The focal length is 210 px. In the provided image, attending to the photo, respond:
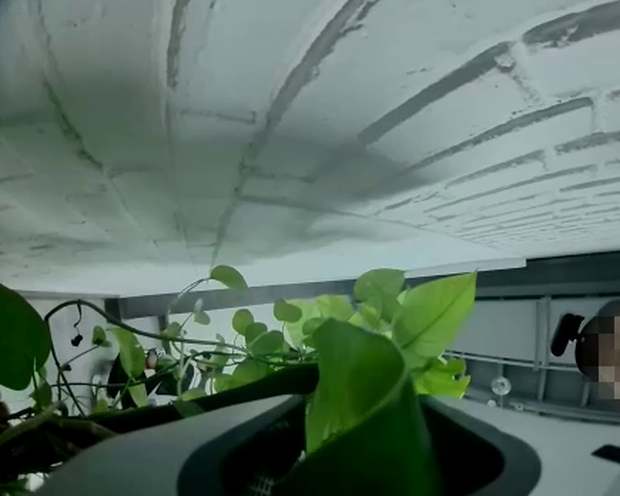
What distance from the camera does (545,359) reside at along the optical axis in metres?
0.939

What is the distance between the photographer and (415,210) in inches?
12.40

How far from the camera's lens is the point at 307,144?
0.566 feet

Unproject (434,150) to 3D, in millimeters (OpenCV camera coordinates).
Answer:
(103, -91, 167)

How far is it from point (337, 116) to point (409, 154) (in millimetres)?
79

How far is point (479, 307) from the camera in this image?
1.598m

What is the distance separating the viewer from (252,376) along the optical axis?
1.474 feet

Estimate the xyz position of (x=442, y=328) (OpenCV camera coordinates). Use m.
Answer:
(0.207, 0.124, 0.280)

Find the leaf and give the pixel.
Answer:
[371, 478]

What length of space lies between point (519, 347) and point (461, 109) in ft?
7.175

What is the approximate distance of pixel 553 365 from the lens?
86.1cm

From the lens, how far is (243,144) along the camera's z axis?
0.552 feet

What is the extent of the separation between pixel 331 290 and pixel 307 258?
207.6cm

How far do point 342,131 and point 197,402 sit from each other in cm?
46.4

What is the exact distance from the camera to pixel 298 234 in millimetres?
427

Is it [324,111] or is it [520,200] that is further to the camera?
[520,200]

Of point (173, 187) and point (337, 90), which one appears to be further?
point (173, 187)

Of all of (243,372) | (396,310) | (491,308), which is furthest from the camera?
(491,308)
